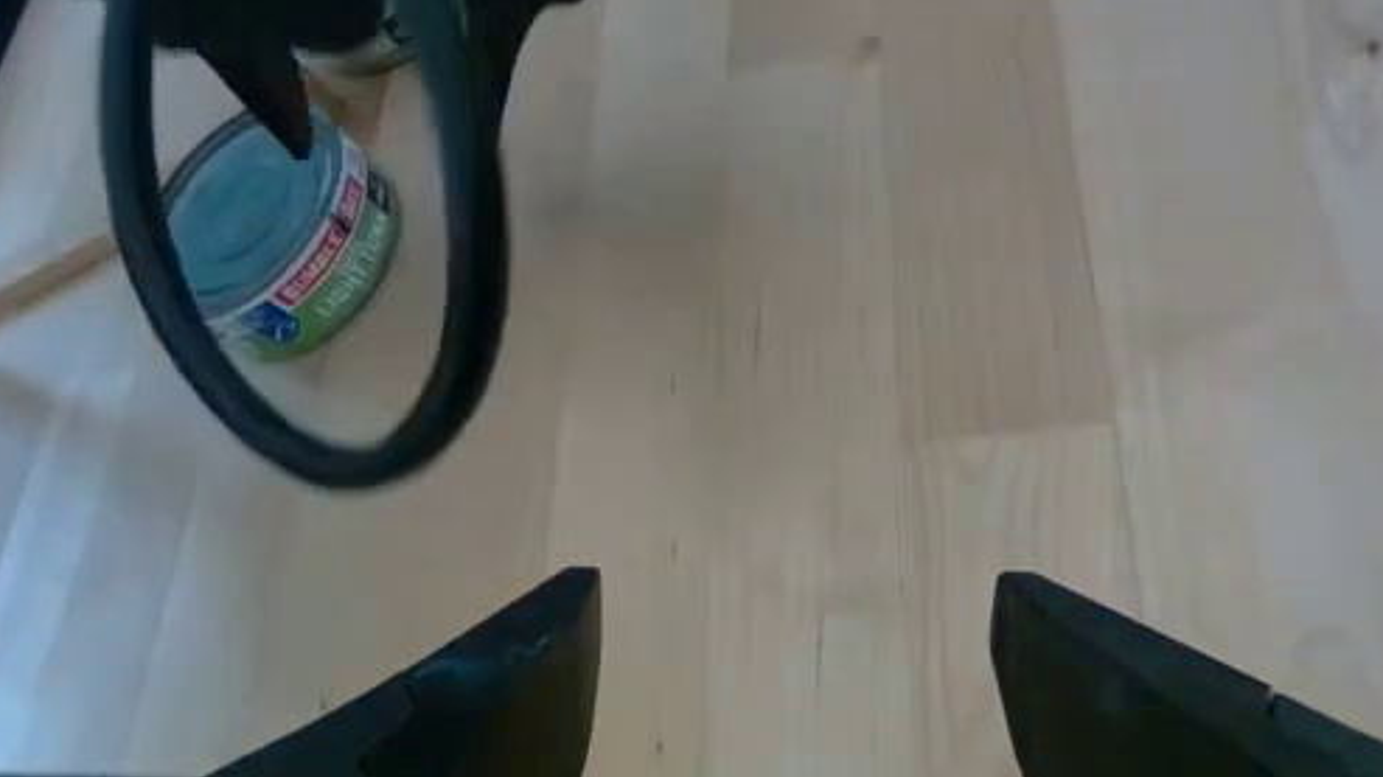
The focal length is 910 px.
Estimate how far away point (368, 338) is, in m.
0.30
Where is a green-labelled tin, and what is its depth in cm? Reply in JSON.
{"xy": [287, 225], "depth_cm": 28.5}
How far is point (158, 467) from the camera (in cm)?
31.2
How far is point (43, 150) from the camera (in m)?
0.43
